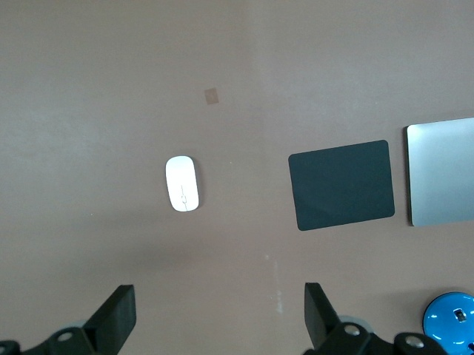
the white mouse forward separation from the fingertips along the approach axis (millimetres): 415
hand lateral shift for the white mouse (millimetres): 106 left
